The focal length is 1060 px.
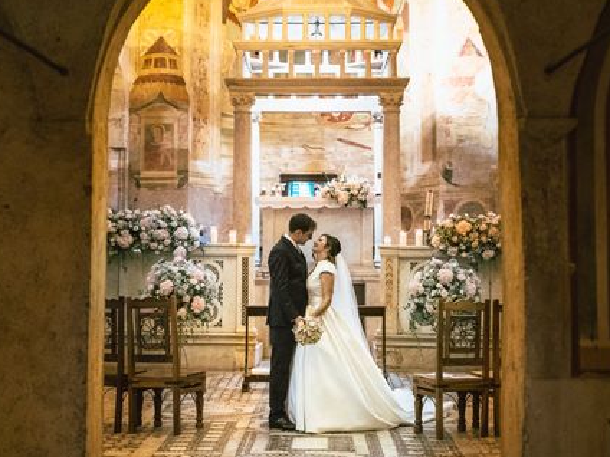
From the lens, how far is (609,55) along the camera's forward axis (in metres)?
5.49

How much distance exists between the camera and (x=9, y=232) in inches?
214

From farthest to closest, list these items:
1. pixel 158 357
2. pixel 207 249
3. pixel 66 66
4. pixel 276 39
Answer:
pixel 276 39, pixel 207 249, pixel 158 357, pixel 66 66

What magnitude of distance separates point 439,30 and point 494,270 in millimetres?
6890

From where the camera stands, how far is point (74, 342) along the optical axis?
541 centimetres

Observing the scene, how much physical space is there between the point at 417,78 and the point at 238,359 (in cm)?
752

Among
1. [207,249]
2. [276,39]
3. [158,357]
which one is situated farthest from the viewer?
[276,39]

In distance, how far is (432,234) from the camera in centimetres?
1263

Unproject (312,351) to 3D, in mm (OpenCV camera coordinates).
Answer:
(71, 1102, 9549)

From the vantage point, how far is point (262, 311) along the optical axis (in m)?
11.0

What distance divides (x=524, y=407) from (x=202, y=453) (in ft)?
11.6

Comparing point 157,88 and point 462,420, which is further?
point 157,88

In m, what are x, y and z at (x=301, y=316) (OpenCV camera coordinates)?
(-0.03, 0.80, 9.62)

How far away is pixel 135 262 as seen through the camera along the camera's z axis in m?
12.4

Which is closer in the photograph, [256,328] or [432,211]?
[256,328]

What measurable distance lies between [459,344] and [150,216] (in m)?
4.18

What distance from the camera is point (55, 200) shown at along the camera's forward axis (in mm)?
5440

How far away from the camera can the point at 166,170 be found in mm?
18624

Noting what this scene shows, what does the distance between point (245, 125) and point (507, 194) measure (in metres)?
10.5

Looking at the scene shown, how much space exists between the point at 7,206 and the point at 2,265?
12.0 inches

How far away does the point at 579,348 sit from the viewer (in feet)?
17.9

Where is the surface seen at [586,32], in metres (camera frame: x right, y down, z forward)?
(1.44, -1.00, 5.39)

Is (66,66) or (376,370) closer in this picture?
(66,66)
